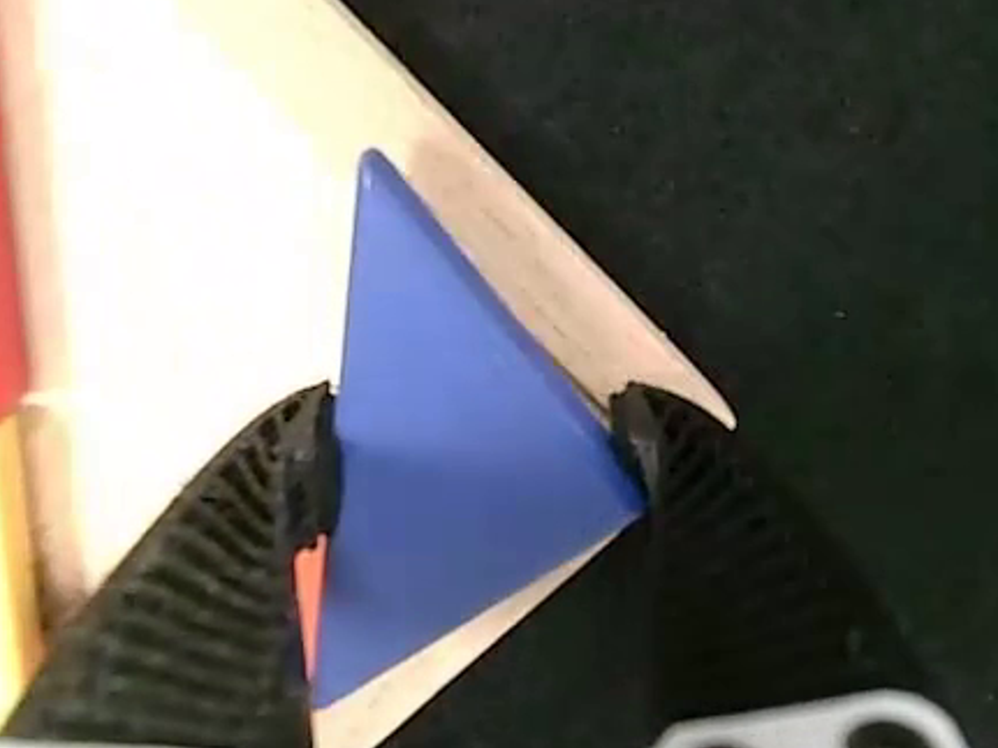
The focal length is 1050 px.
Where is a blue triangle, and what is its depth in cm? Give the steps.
Location: (485, 475)
Edges: (337, 427), (609, 448)
Apparent span = sqrt((609 - 337)^2 + (448 - 427)^2) = 273 px
True span: about 3.2 cm
Distance = focal length * true span / apparent span = 1050 * 3.2 / 273 = 12.3 cm
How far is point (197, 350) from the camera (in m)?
0.132
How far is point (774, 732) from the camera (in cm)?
7.9
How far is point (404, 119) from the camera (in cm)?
12.4
